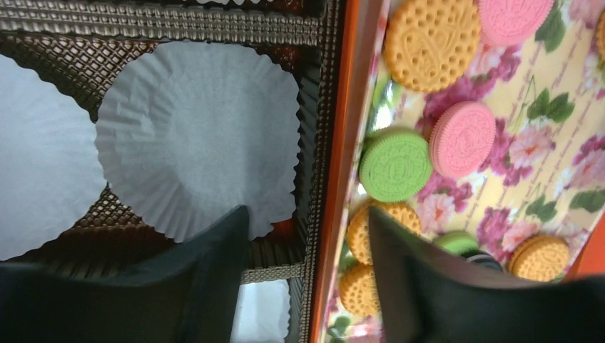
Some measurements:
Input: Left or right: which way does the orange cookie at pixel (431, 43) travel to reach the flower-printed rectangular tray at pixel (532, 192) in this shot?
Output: right
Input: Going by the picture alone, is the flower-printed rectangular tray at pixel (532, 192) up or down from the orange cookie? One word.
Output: down
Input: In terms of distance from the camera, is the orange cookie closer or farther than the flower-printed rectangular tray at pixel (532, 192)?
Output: closer
